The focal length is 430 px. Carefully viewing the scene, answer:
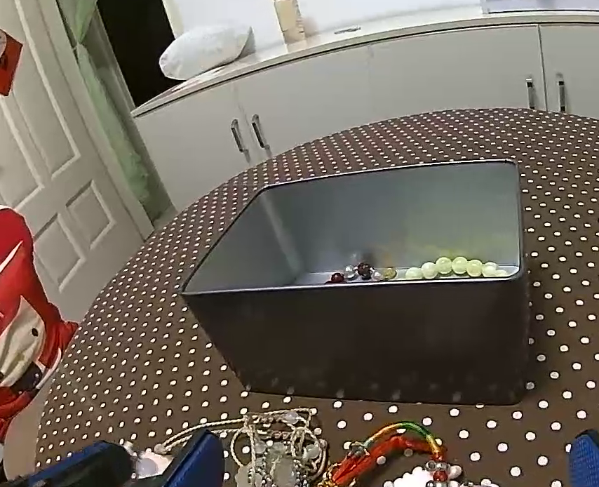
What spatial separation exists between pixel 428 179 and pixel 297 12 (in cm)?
126.7

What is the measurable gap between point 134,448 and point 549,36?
0.968m

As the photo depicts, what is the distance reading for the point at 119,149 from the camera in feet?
7.359

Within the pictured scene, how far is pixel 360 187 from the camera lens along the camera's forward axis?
8.93 inches

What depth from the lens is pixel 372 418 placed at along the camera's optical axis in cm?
17.4

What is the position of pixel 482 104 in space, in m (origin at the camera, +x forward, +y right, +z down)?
(0.881, 0.391, -0.327)

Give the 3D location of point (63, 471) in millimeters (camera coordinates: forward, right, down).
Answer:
(150, -110, 91)

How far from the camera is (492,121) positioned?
0.409m

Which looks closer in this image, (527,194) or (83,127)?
(527,194)

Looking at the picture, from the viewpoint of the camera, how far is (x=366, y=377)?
6.77 inches

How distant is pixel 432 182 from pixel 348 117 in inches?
34.18

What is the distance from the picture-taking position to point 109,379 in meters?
0.270

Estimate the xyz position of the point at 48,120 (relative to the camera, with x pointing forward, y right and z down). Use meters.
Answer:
(1.773, -1.231, -0.623)

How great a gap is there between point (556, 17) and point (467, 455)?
3.006 feet

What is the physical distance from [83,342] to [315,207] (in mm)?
230

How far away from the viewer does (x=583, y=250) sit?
21.0cm

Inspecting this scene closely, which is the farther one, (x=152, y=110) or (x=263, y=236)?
(x=152, y=110)

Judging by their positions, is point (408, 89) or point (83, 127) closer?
point (408, 89)

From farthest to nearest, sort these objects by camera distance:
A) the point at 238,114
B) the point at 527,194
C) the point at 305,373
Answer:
the point at 238,114 → the point at 527,194 → the point at 305,373

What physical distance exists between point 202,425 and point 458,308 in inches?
5.68

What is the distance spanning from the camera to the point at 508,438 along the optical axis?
0.141 metres

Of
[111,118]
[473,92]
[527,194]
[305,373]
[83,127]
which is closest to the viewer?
[305,373]

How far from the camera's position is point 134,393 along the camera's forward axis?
0.247 metres
